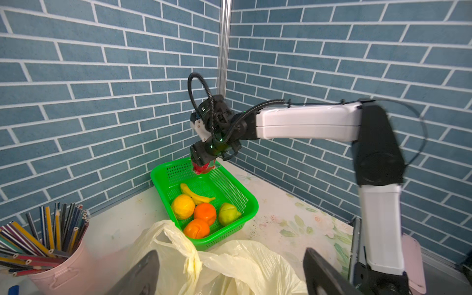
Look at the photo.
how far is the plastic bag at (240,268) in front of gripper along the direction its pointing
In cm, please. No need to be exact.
11 cm
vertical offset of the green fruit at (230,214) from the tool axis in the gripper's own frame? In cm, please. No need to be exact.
Down 29 cm
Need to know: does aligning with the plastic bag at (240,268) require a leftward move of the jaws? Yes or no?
No
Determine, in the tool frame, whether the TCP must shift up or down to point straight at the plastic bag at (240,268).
Down
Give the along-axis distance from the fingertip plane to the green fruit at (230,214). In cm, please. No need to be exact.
34 cm
